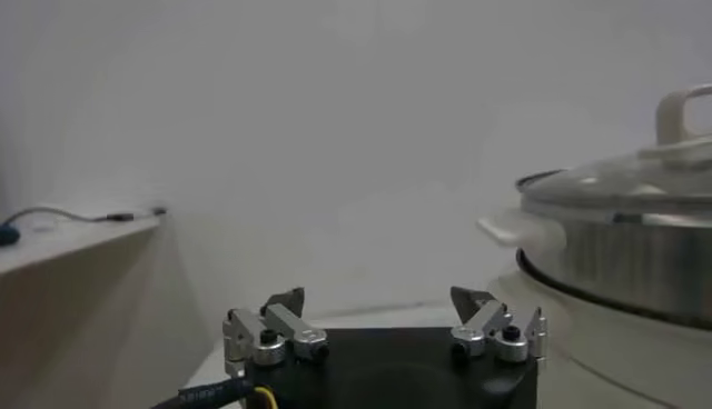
Depth estimate for the spot at [154, 285], please. Round it.
Answer: 62 centimeters
What distance is there between the spot at [248, 131] and the steamer at [623, 250]? Round it.
Answer: 53 centimeters
Can you measure the spot at [632, 247] to the spot at [450, 243]? Round it.
Answer: 40 centimeters
At what distance from the camera does the steamer at [623, 250] appear? Round it.
Answer: 22 centimeters
So how far away from us is the spot at [632, 247] in this picture? Round it.
Answer: 21 centimeters
Depth of the spot at [59, 371] from the viewer? Round it.
Answer: 64 centimeters
